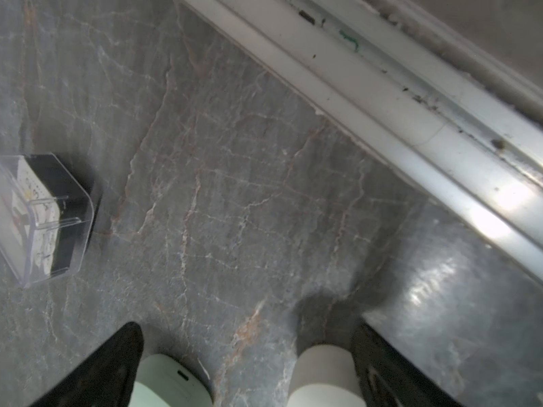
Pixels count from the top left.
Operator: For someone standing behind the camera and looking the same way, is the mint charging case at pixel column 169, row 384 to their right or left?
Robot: left
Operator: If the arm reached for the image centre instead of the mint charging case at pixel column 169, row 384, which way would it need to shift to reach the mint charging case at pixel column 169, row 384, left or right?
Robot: left
